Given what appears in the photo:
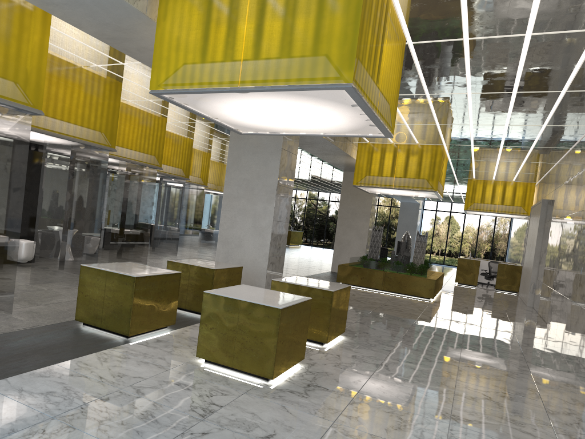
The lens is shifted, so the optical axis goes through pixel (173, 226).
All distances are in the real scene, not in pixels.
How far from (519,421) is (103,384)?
579cm

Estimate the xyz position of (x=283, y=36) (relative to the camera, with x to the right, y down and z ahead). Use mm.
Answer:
(1463, -2527, 6465)

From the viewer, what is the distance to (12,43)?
856cm

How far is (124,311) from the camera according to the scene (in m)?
8.49

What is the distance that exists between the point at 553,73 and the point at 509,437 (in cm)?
739

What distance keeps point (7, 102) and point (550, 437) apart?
31.2 feet

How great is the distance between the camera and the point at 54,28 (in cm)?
1050

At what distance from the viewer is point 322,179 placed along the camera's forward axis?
123 feet

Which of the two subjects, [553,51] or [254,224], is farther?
[254,224]

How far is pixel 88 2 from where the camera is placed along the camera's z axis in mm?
7459

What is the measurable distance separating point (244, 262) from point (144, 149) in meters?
6.77

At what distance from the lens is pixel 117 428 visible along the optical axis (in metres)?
5.17

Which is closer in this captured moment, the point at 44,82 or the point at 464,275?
the point at 44,82

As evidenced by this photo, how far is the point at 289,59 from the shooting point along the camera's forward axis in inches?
252

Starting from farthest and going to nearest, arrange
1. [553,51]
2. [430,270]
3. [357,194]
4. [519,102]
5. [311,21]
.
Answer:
1. [357,194]
2. [430,270]
3. [519,102]
4. [553,51]
5. [311,21]

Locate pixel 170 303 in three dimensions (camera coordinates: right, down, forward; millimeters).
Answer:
(-74, 1491, 9461)

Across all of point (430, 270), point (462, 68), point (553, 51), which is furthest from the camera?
point (430, 270)

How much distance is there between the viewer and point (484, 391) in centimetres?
799

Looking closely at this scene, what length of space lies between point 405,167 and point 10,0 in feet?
52.1

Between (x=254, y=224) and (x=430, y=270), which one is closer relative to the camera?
(x=254, y=224)

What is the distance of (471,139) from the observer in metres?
16.9

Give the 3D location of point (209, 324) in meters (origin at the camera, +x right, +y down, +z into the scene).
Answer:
(0.55, 1.52, 7.60)

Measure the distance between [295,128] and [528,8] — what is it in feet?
12.5
